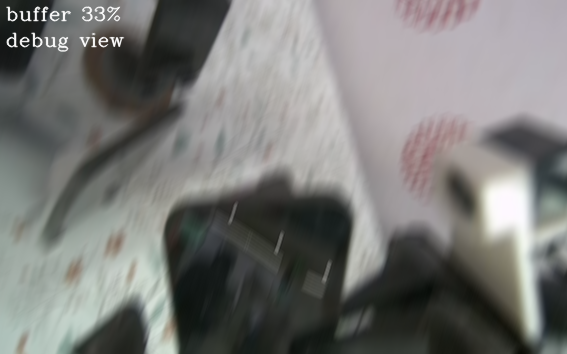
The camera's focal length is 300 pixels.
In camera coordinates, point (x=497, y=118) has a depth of 569 millimeters.
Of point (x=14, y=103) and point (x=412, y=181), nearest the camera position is point (x=14, y=103).
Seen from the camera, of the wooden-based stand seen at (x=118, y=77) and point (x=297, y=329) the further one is the wooden-based stand seen at (x=118, y=77).
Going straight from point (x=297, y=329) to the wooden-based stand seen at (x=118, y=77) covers 284 millimeters.
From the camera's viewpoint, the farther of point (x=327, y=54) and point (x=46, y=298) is point (x=327, y=54).
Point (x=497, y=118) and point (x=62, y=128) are 690 millimeters apart.
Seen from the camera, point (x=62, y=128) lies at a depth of 266 millimeters.
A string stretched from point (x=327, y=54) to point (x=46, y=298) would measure 712 millimeters.
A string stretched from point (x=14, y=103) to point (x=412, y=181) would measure 691 millimeters.
